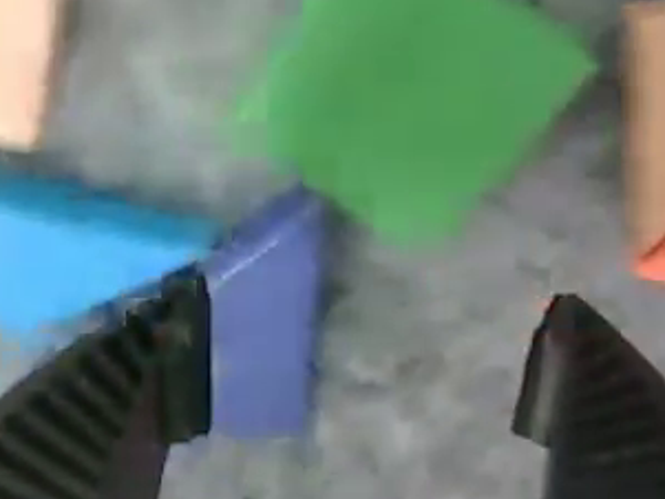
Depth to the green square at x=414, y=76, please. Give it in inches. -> About 5 inches
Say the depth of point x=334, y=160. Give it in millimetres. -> About 131 millimetres
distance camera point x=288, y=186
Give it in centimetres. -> About 14 centimetres
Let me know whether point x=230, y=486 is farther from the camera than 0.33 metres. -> No
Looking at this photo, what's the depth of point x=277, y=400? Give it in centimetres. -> About 16 centimetres
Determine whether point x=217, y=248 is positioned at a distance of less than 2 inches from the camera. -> No
